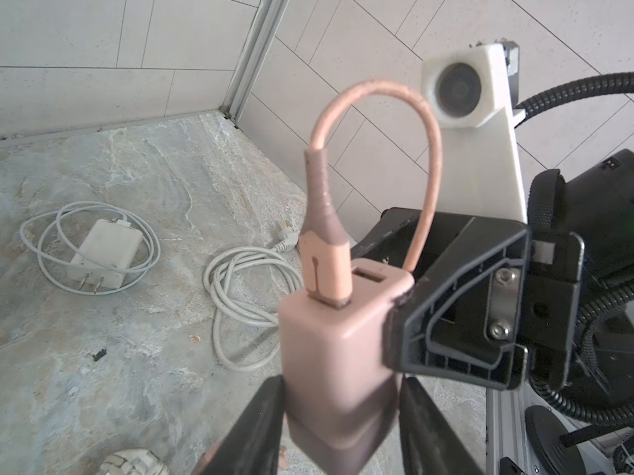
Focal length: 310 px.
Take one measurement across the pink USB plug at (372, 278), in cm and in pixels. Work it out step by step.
True size ≈ 3.4 cm
Edge pixels: (302, 267), (412, 285)
Size in pixels = √((412 - 302)² + (285 - 267)²) = 111 px
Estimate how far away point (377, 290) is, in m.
0.092
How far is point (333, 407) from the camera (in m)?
0.083
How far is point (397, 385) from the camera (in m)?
0.096
